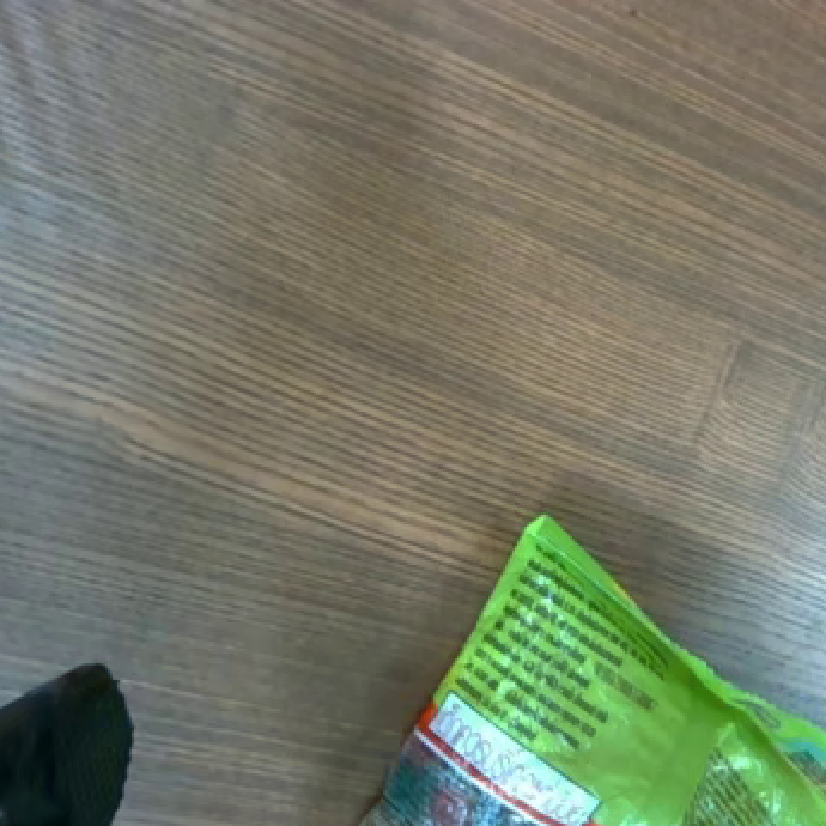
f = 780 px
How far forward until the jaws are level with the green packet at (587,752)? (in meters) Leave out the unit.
0.079
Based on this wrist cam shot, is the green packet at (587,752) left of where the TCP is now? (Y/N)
N.
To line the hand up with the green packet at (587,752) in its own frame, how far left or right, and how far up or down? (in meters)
0.020 right / 0.097 down
